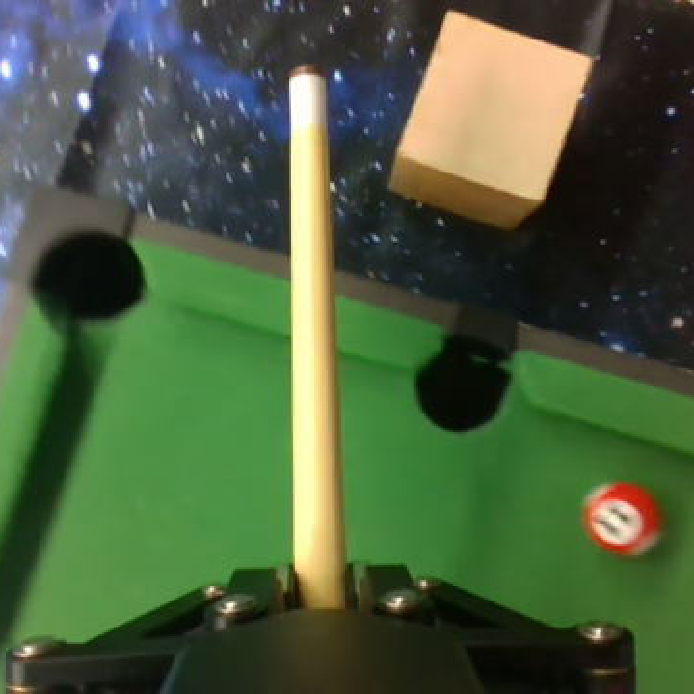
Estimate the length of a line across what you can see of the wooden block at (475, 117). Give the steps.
Actual size ≈ 5.7 cm
Edges: (417, 97), (562, 149)
Size in pixels = sqrt((562 - 417)^2 + (149 - 97)^2) = 154 px
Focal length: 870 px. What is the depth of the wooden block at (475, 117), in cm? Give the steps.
Depth = focal length * actual size / size in pixels = 870 * 5.7 / 154 = 32.2 cm
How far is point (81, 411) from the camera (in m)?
0.325
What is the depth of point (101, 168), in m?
0.383
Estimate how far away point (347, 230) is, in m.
0.381
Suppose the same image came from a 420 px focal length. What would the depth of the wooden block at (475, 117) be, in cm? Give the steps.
Depth = focal length * actual size / size in pixels = 420 * 5.7 / 154 = 15.5 cm
